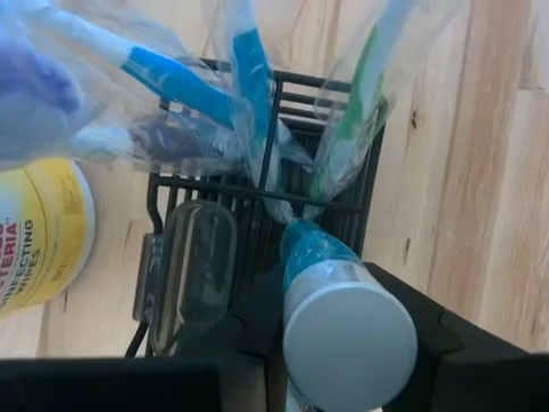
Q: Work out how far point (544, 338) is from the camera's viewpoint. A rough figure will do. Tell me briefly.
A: The camera is separated from point (544, 338) by 21 cm.
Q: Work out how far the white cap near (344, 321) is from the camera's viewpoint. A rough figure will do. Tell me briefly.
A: The camera is separated from the white cap near (344, 321) by 6 cm.
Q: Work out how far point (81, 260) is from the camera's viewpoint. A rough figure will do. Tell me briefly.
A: The camera is separated from point (81, 260) by 21 cm.
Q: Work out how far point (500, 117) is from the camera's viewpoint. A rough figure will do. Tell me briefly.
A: The camera is separated from point (500, 117) by 21 cm.
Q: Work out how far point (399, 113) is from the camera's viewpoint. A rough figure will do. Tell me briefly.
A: The camera is separated from point (399, 113) by 21 cm.
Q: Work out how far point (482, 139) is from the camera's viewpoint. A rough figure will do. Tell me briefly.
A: The camera is separated from point (482, 139) by 21 cm.
